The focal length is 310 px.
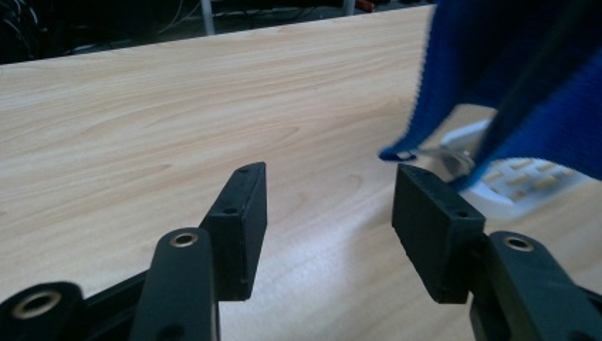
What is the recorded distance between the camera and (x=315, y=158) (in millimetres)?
224

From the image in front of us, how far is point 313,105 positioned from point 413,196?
0.189 m

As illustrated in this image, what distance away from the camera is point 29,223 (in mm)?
176

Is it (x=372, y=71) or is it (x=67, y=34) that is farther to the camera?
(x=67, y=34)

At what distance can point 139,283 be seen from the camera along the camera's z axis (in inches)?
2.44

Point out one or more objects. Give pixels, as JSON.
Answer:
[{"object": "blue cloth", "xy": [518, 85]}]

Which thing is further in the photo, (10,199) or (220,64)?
(220,64)

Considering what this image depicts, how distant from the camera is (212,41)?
12.90 inches

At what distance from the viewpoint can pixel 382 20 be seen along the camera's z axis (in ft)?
1.291

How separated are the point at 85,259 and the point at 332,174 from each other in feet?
0.504

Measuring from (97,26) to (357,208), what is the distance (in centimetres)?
169.6

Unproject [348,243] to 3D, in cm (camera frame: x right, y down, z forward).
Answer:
(2.8, 4.2, 18.0)

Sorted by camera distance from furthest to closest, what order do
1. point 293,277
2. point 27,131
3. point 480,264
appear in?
1. point 27,131
2. point 293,277
3. point 480,264

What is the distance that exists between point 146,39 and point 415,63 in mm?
1322

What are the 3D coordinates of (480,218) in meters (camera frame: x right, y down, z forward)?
(0.041, 0.011, 0.070)

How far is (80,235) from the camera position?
0.173 meters

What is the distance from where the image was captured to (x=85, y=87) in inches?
10.31

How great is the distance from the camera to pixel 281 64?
0.306m
